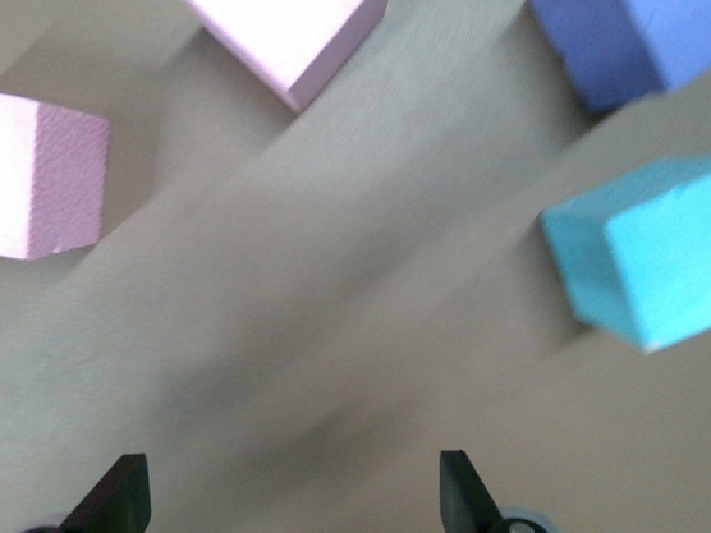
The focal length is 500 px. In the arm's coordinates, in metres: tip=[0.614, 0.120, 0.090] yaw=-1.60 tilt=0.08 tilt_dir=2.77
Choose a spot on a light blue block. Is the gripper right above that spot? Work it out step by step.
Light blue block: pixel (642, 246)
Where the gripper would land: (310, 359)
Gap right in the picture ≈ 0.131 m
Gap up in the picture ≈ 0.065 m
Picture right, in the arm's axes = (cos(yaw), sin(yaw)) = (cos(-1.60), sin(-1.60)) = (-0.029, -1.000)
Picture up, in the arm's axes = (-sin(yaw), cos(yaw)) = (1.000, -0.029)
Move = gap right × picture right + gap up × picture up = 0.131 × (-0.029, -1.000) + 0.065 × (1.000, -0.029) = (0.061, -0.133) m
New position = tip + move = (0.614, 0.120) + (0.061, -0.133) = (0.675, -0.013) m
Length of the move = √(0.061² + (-0.133)²) = 0.146 m
Lined up (within 0.02 m)? 0.146 ≥ 0.02, so no
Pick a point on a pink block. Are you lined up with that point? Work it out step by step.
Pink block: pixel (9, 165)
Where the gripper would land: (310, 359)
Gap right in the picture ≈ -0.110 m
Gap up in the picture ≈ 0.098 m
Picture right, in the arm's axes = (cos(yaw), sin(yaw)) = (cos(-1.60), sin(-1.60)) = (-0.029, -1.000)
Picture up, in the arm's axes = (-sin(yaw), cos(yaw)) = (1.000, -0.029)
Move = gap right × picture right + gap up × picture up = -0.110 × (-0.029, -1.000) + 0.098 × (1.000, -0.029) = (0.101, 0.107) m
New position = tip + move = (0.614, 0.120) + (0.101, 0.107) = (0.715, 0.227) m
Length of the move = √(0.101² + 0.107²) = 0.147 m
Lined up (within 0.02 m)? 0.147 ≥ 0.02, so no
